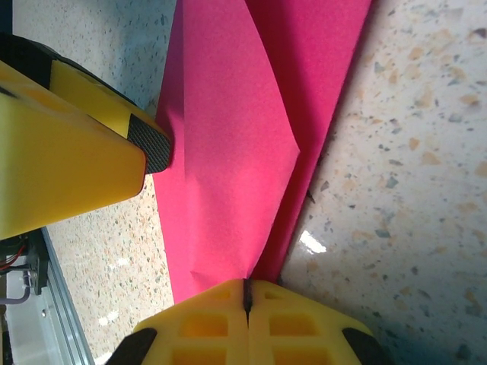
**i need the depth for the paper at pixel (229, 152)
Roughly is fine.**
90 millimeters

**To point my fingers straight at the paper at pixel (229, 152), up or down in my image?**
up

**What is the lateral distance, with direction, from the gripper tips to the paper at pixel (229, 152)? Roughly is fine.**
6 millimeters left

